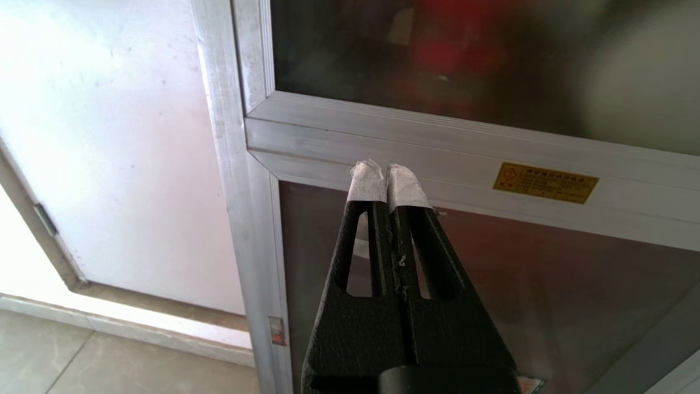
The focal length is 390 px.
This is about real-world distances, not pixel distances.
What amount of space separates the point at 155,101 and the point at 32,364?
1.012 m

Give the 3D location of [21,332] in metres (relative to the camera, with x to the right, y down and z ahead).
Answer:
(-1.021, 0.420, 1.213)

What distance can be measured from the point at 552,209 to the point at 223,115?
0.382 meters

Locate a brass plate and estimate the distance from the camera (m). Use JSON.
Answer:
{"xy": [545, 183], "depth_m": 0.413}

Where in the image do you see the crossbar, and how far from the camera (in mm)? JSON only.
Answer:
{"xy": [477, 154], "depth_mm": 409}

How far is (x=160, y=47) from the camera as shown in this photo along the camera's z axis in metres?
0.610

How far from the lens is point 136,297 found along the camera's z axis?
1173 millimetres

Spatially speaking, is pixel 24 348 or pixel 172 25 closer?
pixel 172 25

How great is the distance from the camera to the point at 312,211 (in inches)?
20.01

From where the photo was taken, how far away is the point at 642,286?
486 millimetres

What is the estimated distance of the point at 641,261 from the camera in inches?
18.05

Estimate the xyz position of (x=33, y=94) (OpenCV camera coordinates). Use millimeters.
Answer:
(-608, -196, 743)

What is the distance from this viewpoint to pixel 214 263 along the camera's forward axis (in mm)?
960

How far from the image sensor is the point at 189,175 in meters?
0.782

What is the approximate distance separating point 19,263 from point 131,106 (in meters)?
0.784

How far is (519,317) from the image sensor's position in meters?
0.578

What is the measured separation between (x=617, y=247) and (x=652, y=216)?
0.180ft

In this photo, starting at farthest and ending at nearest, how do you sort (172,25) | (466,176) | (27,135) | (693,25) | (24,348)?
1. (24,348)
2. (27,135)
3. (172,25)
4. (466,176)
5. (693,25)
